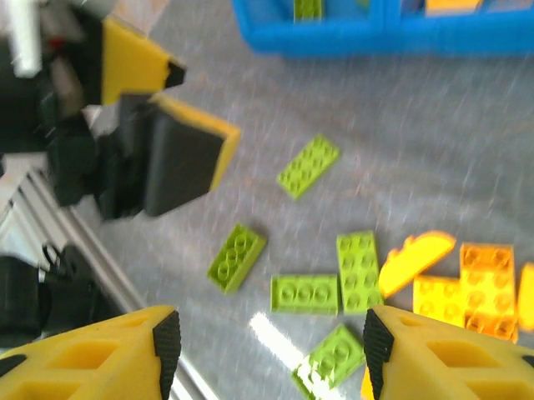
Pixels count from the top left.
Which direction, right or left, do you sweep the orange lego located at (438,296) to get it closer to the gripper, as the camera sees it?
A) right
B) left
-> B
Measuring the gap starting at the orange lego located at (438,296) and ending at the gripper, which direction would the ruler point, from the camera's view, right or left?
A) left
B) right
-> A
